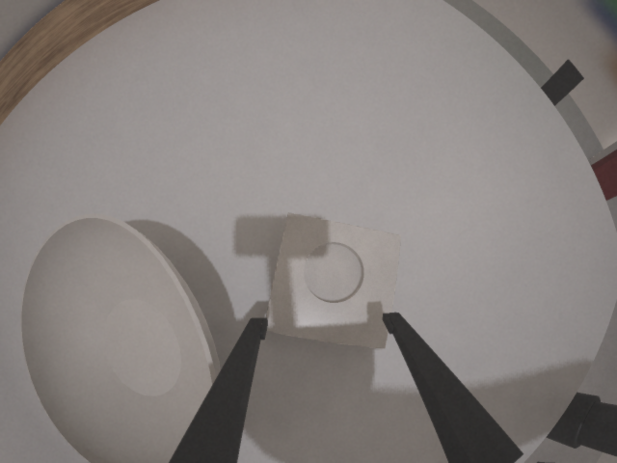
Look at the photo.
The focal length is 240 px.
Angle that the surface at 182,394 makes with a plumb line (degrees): 54
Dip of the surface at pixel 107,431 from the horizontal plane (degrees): 53
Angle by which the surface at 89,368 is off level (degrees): 40
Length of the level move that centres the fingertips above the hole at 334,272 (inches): 1.1
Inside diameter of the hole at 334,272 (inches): 1.5
